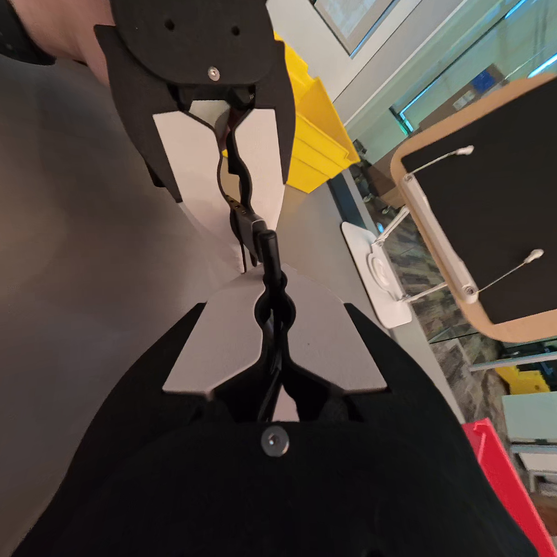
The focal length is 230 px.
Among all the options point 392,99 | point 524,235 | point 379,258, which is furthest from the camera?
point 392,99

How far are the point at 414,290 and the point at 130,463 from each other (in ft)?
11.46

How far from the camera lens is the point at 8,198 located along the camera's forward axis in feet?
0.49

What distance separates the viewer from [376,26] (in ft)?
8.13

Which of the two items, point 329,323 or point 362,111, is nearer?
point 329,323

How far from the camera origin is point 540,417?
301.2cm

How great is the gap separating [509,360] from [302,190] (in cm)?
397.0

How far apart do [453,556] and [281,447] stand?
3.1cm

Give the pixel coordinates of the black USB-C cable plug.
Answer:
(269,250)

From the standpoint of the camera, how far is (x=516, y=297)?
30.0cm

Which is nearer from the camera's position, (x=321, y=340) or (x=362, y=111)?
(x=321, y=340)

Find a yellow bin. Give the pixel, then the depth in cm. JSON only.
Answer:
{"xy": [316, 141], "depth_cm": 31.8}

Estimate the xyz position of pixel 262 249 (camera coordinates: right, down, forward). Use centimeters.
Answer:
(-0.7, -1.2, 10.1)

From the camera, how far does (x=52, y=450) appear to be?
119mm

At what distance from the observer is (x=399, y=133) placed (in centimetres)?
394.6

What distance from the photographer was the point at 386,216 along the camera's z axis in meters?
3.75

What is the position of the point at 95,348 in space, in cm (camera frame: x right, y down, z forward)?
(-11.5, 4.4, 14.7)

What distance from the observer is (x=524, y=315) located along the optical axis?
29.5cm

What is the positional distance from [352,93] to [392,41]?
56.7cm
